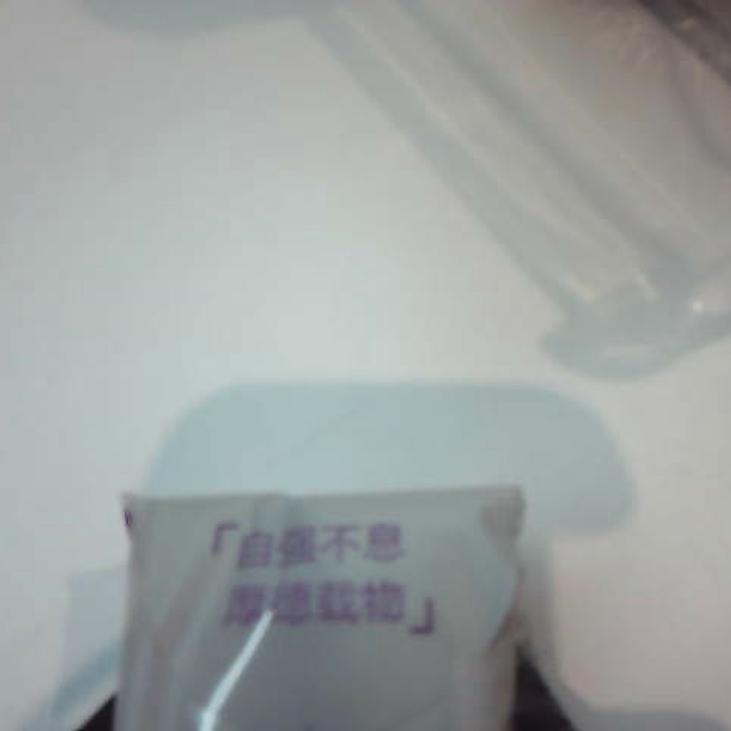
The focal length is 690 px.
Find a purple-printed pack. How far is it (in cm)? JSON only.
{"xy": [319, 587], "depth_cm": 8.3}
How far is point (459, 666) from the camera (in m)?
0.08
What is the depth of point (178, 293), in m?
0.14
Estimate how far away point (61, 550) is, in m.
0.12
